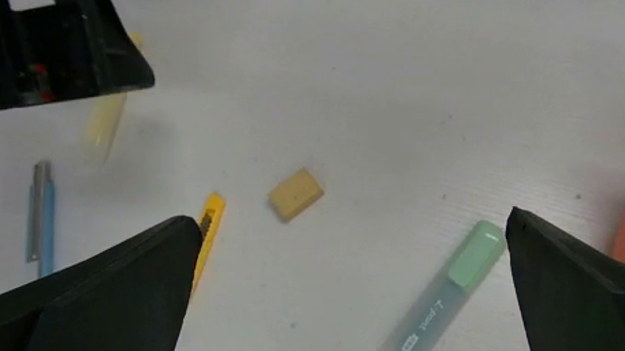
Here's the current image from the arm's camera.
Which side of the fingers is the highlighter at (430, 316) on, and how far over? (Unit: cm)
Answer: 4.3 centimetres to the right.
whats the distance gripper tips -> the blue pen at (41, 220)
(Unit: cm)
Answer: 34.9 centimetres.
Would the highlighter at (430, 316) remain out ahead of the end effector after it moves 3 centimetres forward? Reply YES or NO.
Answer: YES.
Sideways adjustment for the tan eraser cube? (Unit: cm)
Answer: 4.2 centimetres to the left.
